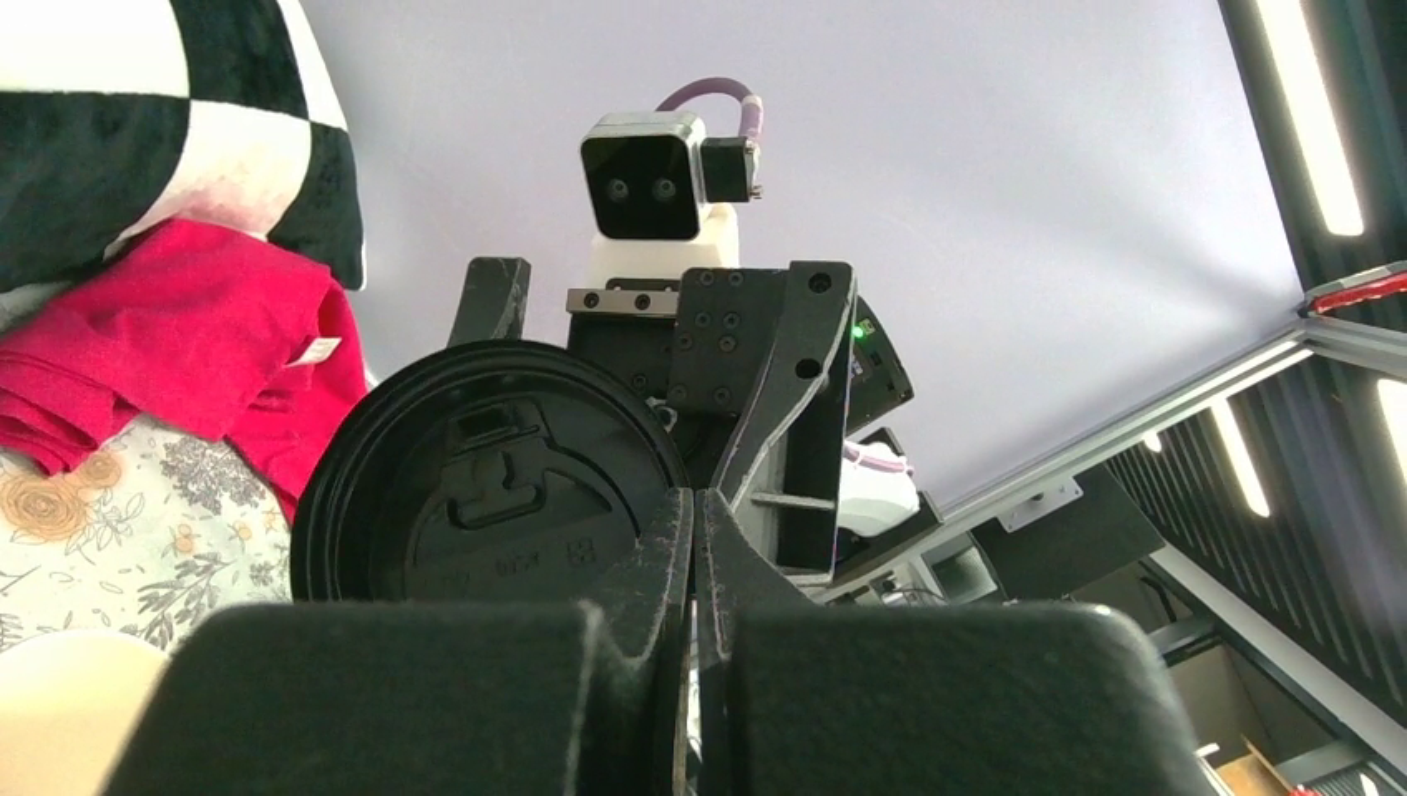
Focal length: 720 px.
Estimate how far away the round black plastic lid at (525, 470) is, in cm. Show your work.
Physical span ≈ 8.3 cm
Opposite edges: (316, 470), (684, 470)
Span in pixels = 684 - 316 = 368 px
Distance from the camera = focal length · physical span / span in pixels = 720 · 8.3 / 368 = 16.2 cm
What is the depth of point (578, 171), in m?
0.773
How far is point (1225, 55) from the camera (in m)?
0.745
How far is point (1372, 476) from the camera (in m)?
2.800
